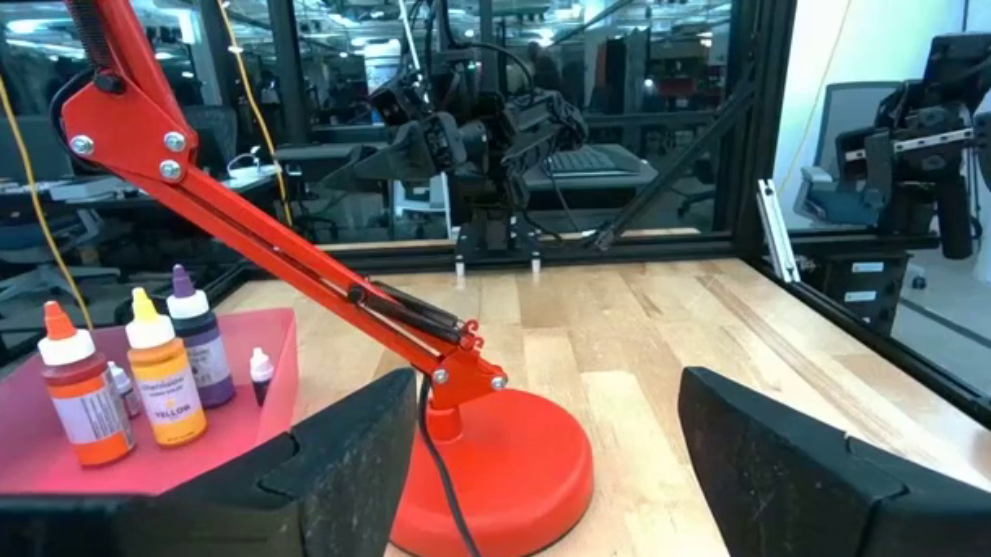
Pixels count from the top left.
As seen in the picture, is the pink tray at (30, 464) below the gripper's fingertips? Yes.
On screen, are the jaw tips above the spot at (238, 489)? Yes.
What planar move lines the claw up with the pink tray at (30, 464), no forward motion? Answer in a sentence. Aiming the tool tip at the pink tray without moving forward requires 13.7 inches left and 7.2 inches down.
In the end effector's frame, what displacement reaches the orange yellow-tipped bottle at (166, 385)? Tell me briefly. Shift 9.7 inches left, 4.9 inches down and 8.8 inches forward.
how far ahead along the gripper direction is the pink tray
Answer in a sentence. The forward distance from the fingertips along the gripper's pointing direction to the pink tray is 8.2 inches.
